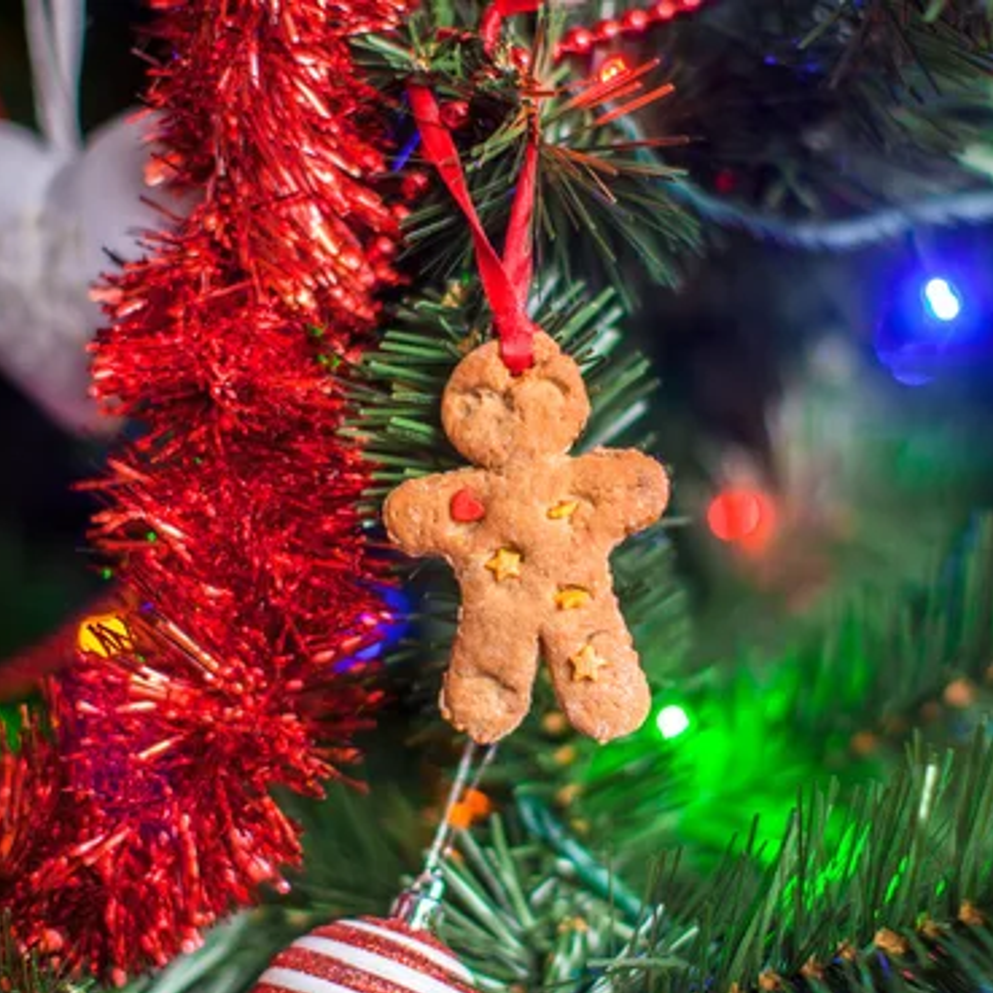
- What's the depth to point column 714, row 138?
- 20.5 inches
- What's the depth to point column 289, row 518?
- 17.2 inches
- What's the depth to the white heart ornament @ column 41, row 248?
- 20.5 inches
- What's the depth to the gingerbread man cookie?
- 16.2 inches
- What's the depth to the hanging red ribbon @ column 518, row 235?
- 16.4 inches
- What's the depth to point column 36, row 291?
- 20.4 inches
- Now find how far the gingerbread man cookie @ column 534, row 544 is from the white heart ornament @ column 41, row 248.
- 6.9 inches
